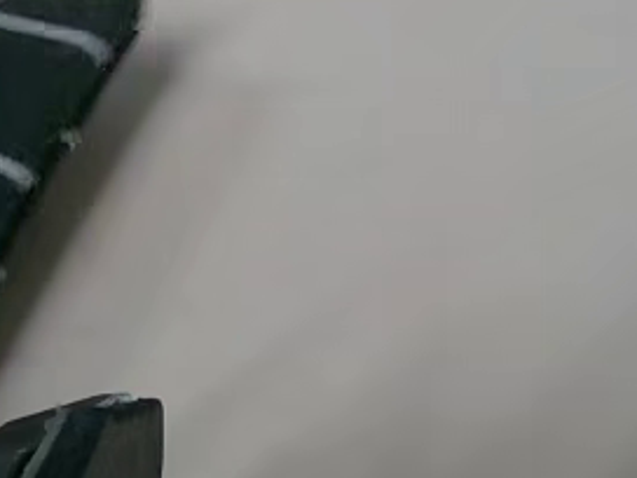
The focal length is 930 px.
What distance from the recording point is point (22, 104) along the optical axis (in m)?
0.188

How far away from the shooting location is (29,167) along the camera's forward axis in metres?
0.178

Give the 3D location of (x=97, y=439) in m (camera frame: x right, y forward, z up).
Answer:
(-0.018, 0.077, -0.017)

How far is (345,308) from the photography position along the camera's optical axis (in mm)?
171

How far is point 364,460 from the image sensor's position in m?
0.149

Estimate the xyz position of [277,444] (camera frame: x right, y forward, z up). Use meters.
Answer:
(-0.007, 0.151, -0.034)

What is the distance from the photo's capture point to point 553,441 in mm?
149

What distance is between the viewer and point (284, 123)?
0.207 m

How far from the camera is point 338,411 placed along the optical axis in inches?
6.12

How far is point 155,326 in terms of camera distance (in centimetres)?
17.0

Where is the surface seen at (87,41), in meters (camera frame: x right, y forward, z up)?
(-0.048, 0.201, 0.041)

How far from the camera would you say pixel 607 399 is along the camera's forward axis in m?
0.153

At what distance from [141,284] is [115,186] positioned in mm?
28
